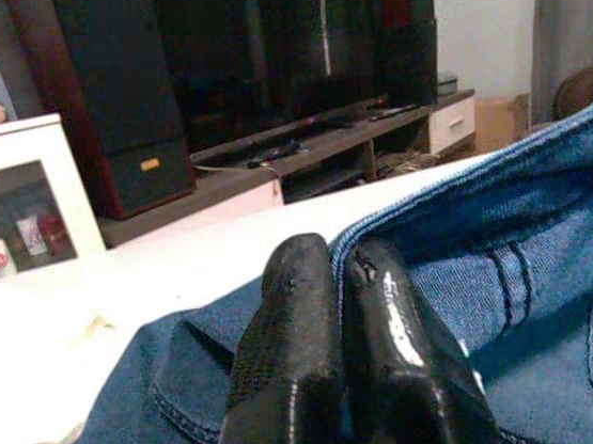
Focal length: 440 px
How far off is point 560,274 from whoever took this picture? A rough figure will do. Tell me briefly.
Point 560,274 is at a depth of 12 cm.
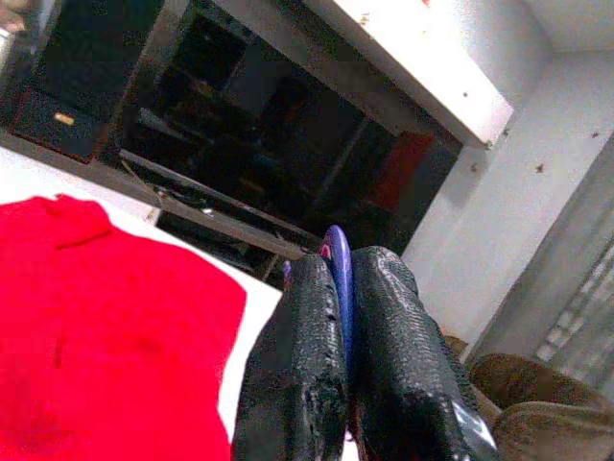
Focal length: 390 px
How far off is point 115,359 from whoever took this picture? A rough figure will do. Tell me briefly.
Point 115,359 is at a depth of 25 cm.
